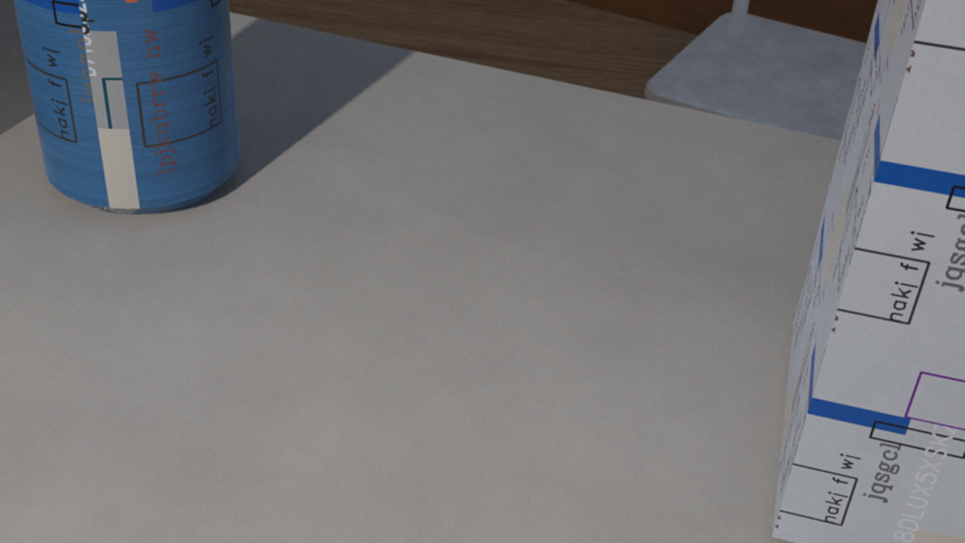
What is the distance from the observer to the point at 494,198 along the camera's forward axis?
0.40 m

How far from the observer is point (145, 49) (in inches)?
13.59

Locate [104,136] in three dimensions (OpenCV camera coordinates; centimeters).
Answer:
(-11.8, -4.2, 35.9)

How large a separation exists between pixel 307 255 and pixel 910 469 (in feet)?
0.64

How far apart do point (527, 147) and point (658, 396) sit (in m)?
0.14

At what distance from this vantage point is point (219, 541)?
0.27 meters

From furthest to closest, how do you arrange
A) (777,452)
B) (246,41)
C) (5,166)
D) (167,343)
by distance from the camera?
(246,41) > (5,166) > (167,343) > (777,452)

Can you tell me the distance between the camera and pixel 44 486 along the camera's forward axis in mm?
280

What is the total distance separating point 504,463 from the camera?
0.969 feet

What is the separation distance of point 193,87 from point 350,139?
8.3 cm

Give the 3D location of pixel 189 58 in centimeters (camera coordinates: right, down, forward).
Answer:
(-9.1, -6.6, 35.6)

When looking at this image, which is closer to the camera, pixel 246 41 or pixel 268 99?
pixel 268 99

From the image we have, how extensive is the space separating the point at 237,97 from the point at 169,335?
0.15 m

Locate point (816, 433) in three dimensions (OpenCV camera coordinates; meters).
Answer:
(0.075, 0.036, 0.258)

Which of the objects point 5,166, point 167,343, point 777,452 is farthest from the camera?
point 5,166

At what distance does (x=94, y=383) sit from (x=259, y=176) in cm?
11.7

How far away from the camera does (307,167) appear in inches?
16.29

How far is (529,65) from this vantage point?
2999 millimetres

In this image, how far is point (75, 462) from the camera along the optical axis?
287 millimetres

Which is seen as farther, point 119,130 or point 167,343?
point 119,130

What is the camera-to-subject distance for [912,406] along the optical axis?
0.811 feet

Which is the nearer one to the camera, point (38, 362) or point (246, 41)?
point (38, 362)

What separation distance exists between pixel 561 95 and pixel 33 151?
0.673 ft
